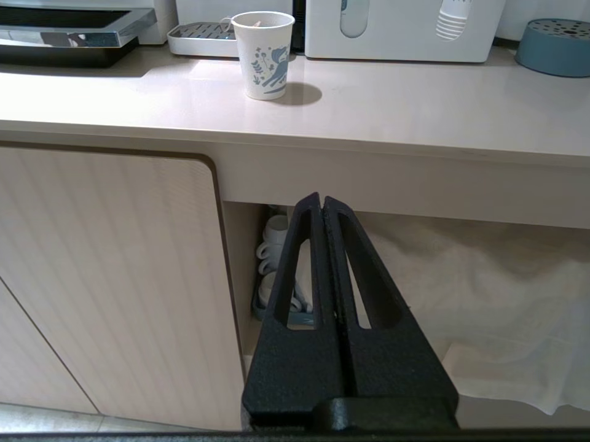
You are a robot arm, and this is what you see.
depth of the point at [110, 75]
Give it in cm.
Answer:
56.1
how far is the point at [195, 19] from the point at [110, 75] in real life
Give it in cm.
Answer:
18.9
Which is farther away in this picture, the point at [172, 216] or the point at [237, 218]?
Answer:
point at [237, 218]
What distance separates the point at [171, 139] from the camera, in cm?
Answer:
45.4
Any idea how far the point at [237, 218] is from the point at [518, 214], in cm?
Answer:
38.2
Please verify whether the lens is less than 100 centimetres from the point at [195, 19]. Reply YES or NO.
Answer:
YES.
